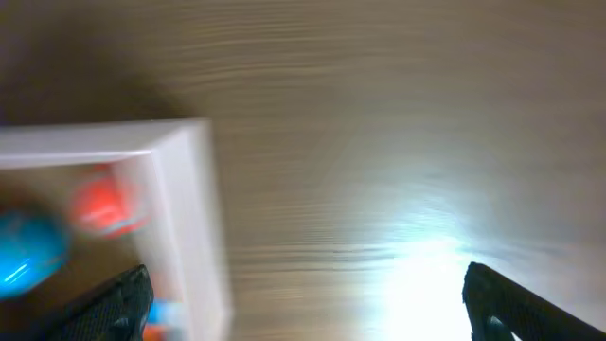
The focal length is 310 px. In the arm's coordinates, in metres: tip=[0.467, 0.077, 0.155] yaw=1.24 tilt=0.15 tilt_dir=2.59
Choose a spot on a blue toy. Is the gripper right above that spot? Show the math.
Blue toy: at (32, 237)
Spot straight below the gripper: (294, 155)
Gap right in the image ~ -0.209 m
Gap up in the image ~ -0.061 m
Image right, in the arm's axes = (cos(yaw), sin(yaw)) = (cos(1.24), sin(1.24)) = (0.325, 0.946)
Image up, in the arm's axes = (-sin(yaw), cos(yaw)) = (-0.946, 0.325)
Move = gap right * image right + gap up * image up = -0.209 * (0.325, 0.946) + (-0.061) * (-0.946, 0.325) = (-0.010, -0.218) m
New position = tip + move = (0.467, 0.077) + (-0.010, -0.218) = (0.457, -0.141) m
Length of the move = sqrt((-0.010)**2 + (-0.218)**2) = 0.218 m
Lined up (within 0.02 m)? 0.218 >= 0.02, so no
